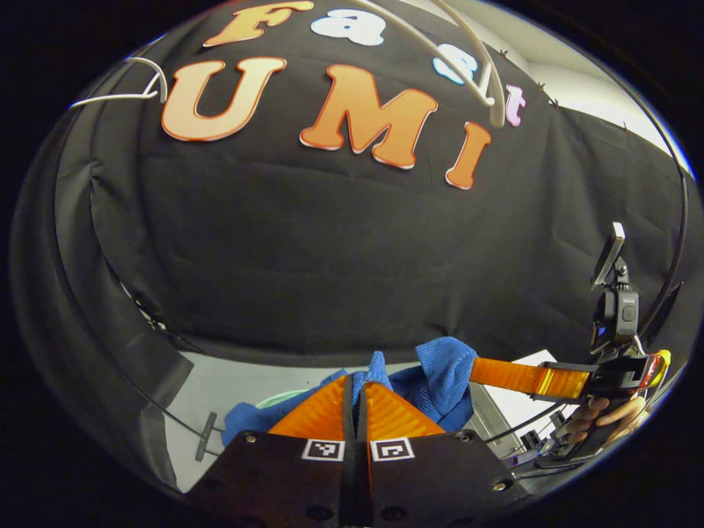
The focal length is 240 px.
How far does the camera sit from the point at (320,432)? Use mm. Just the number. 71
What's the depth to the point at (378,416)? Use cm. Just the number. 8.5
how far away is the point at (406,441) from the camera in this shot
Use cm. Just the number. 5.9
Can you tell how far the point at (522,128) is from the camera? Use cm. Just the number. 50.0
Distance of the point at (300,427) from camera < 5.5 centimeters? nope
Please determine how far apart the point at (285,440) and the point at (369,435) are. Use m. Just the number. 0.033
